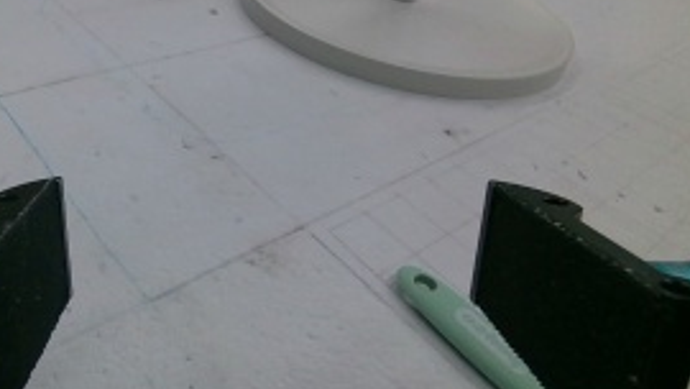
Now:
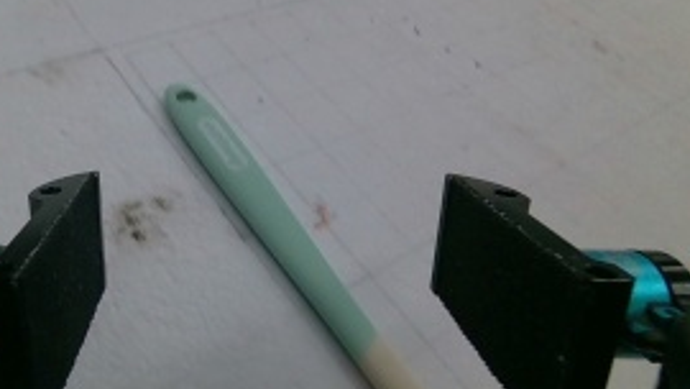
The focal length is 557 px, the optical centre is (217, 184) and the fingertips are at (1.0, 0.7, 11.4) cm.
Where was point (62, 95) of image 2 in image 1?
[289, 288]
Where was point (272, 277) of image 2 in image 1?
out of view
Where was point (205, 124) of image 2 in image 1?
[463, 316]
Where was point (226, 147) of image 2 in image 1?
[497, 344]
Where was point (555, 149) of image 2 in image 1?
out of view
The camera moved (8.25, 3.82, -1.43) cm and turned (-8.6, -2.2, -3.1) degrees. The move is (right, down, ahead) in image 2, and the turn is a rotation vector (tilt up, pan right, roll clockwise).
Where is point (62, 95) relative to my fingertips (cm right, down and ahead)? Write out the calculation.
In image 1: (289, 288)
Lens distortion: small
Without the rotation = (289, 288) rotated by (8.6, 2.2, 3.1) degrees = (306, 208)
Shift in x = 306 − 62 = 244 px
Pixels from centre = 306 − 217 = 89 px
Depth = (focal length × move right − pixels from centre × move ahead) ÷ shift = (557 × 8.25 − 89 × (-1.43)) ÷ 244 = (4595.25 − (-127.27)) ÷ 244 = 4722.52 ÷ 244 = 19.4 cm
Right of the camera = (x − centre x) × depth ÷ focal length = (62 − 217) × 19.4 ÷ 557 = -5.4 cm
Down from the camera = (y − centre y) × depth ÷ focal length = (95 − 184) × 19.4 ÷ 557 = -3.1 cm
Offset = (right, down, depth) − fingertips = (-5.4, -3.1, 19.4) − (1.0, 0.7, 11.4) = (-6.4, -3.8, 8.0) cm
Would closing now pinch that exact spot? no
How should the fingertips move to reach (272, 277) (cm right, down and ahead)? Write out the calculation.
In image 1: out of view, so can't triangulate
Depth by eye ≈ 15.6 cm
Right of the camera = (x − centre x) × depth ÷ focal length = (272 − 217) × 15.6 ÷ 557 = 1.5 cm
Down from the camera = (y − centre y) × depth ÷ focal length = (277 − 184) × 15.6 ÷ 557 = 2.6 cm
Offset = (right, down, depth) − fingertips = (1.5, 2.6, 15.6) − (1.0, 0.7, 11.4) = (0.5, 1.9, 4.2) cm
Would closing now pinch that exact spot? no
